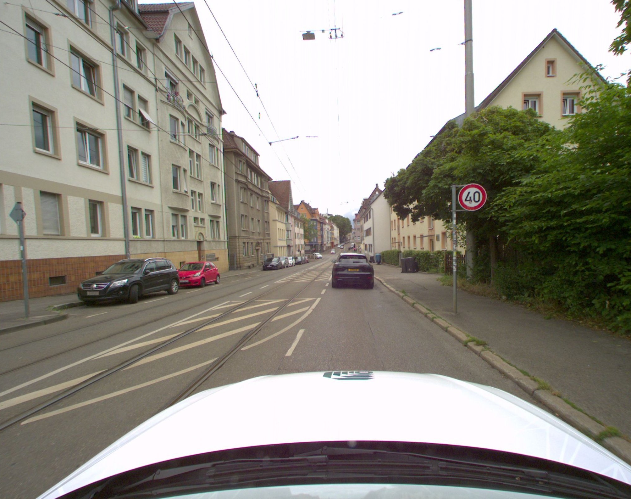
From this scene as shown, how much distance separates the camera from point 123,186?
17.3 m

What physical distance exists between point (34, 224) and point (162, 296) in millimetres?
5095

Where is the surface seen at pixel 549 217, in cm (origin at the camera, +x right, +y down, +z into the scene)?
(429, -58, 520)

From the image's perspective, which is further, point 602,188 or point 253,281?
point 253,281

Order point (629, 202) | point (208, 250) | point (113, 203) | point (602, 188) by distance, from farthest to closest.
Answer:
1. point (208, 250)
2. point (113, 203)
3. point (602, 188)
4. point (629, 202)

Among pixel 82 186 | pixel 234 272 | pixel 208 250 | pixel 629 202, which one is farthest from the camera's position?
pixel 234 272

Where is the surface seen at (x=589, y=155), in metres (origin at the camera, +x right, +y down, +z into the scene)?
(4.83, -1.63, 4.97)

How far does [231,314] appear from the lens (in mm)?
8607

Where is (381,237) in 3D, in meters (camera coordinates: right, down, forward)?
(11.04, -1.94, 49.35)

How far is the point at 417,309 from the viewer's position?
26.5ft

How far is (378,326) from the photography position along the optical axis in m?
6.37

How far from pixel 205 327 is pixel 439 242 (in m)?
21.1

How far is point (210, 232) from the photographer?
28396 millimetres

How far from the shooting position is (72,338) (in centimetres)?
683

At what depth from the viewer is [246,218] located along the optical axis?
3830 cm

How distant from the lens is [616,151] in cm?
388

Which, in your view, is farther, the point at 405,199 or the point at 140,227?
the point at 140,227

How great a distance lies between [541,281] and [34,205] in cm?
1695

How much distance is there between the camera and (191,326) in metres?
7.33

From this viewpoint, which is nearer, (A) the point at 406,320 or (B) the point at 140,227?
(A) the point at 406,320

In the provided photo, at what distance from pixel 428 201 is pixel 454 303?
466 centimetres

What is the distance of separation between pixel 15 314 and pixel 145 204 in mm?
10781

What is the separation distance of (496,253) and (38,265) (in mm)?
16571
